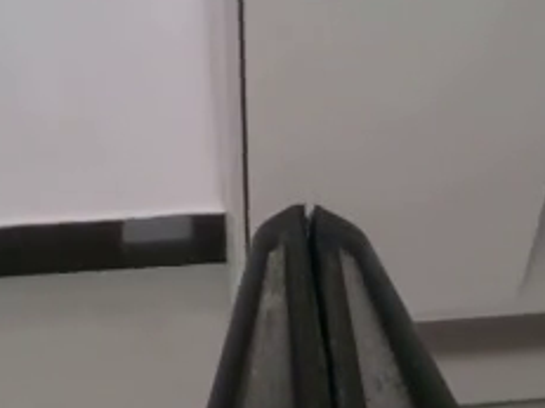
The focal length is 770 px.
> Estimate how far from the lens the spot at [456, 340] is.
67.6 centimeters, roughly.
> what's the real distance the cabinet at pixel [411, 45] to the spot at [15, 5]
roughly 34.4 centimeters
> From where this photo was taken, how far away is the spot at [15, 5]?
That's 61.8 centimeters.
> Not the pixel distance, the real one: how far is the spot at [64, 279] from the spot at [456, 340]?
That's roughly 37.6 centimeters.
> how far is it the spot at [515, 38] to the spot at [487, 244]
Somewhere around 15.1 centimeters.
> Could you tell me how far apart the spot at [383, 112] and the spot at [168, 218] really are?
roughly 33.1 centimeters
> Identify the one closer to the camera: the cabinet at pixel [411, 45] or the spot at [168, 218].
The cabinet at pixel [411, 45] is closer.
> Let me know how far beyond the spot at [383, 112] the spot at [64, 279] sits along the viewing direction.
Looks like 27.6 centimeters.
